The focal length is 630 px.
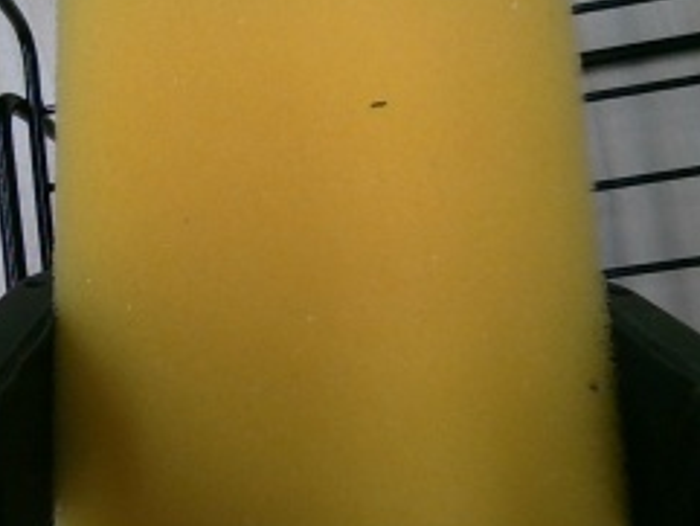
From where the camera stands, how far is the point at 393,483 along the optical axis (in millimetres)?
76

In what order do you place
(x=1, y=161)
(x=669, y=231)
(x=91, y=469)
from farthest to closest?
(x=669, y=231)
(x=1, y=161)
(x=91, y=469)

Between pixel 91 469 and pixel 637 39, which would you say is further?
pixel 637 39

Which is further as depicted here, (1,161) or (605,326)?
(1,161)

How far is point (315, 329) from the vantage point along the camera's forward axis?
7.6cm

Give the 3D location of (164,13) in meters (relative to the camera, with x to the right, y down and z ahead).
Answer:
(-0.023, -0.031, 0.076)

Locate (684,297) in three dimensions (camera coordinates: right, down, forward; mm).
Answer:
(80, 8, 167)

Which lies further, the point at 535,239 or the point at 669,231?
the point at 669,231

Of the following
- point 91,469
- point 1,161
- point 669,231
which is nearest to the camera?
point 91,469

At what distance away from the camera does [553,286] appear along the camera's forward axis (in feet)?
0.263

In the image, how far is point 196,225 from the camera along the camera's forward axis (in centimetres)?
7.5

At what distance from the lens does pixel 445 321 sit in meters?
0.078

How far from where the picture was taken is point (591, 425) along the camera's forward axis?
0.264 feet

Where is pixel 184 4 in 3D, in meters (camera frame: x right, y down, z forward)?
(-0.021, -0.032, 0.076)

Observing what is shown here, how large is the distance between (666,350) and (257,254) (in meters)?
0.047

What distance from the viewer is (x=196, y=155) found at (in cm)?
7.5

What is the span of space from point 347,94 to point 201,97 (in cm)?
1.8

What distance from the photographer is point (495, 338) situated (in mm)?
79

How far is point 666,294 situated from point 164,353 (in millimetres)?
135

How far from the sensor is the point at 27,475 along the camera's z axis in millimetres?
67

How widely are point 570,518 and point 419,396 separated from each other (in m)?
0.023

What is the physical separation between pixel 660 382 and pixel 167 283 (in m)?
0.057
